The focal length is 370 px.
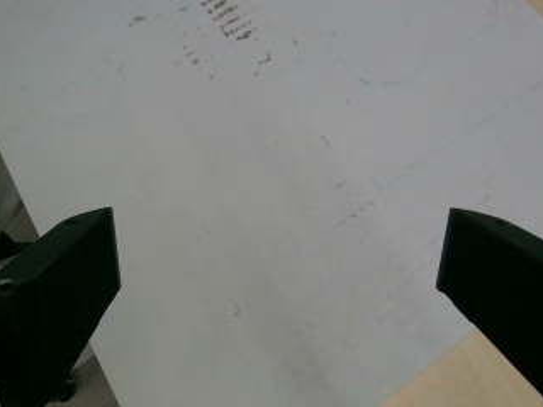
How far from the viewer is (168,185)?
0.962 ft

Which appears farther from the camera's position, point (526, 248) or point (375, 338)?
point (375, 338)

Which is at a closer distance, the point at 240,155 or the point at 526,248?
the point at 526,248

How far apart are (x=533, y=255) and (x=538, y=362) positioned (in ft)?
0.068

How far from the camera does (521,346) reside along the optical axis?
3.11 inches

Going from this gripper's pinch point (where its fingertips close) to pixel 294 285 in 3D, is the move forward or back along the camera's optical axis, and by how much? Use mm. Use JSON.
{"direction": "forward", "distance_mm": 165}

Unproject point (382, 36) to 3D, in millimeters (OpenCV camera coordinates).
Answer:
(105, -160, 359)

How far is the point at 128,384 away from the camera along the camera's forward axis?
0.246m

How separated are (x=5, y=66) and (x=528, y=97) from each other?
47.5cm

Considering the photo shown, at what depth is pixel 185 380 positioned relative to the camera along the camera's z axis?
251mm

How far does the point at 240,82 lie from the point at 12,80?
20.3 centimetres

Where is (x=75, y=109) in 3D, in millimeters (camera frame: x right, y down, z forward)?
(-170, -82, 307)

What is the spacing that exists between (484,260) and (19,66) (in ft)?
1.259

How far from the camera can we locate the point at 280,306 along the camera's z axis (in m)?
0.273

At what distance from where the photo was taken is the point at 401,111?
0.334 meters

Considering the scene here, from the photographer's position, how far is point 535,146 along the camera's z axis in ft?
1.099

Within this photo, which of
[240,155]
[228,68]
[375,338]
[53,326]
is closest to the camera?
[53,326]

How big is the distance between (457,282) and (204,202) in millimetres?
220

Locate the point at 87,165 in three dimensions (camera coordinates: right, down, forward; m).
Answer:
(-0.152, -0.031, 0.293)

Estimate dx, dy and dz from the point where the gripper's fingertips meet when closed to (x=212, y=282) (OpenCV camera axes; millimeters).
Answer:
(-44, 53, 160)

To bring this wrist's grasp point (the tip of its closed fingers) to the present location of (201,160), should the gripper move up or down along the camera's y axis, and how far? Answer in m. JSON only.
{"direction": "up", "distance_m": 0.042}

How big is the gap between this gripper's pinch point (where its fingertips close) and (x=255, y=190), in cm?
18.7

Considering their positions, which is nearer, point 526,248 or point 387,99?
point 526,248

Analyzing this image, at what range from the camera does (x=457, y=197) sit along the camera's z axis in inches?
12.33

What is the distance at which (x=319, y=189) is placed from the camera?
0.304 meters

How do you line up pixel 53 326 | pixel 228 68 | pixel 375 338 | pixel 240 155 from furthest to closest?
pixel 228 68, pixel 240 155, pixel 375 338, pixel 53 326

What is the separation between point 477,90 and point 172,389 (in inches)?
14.09
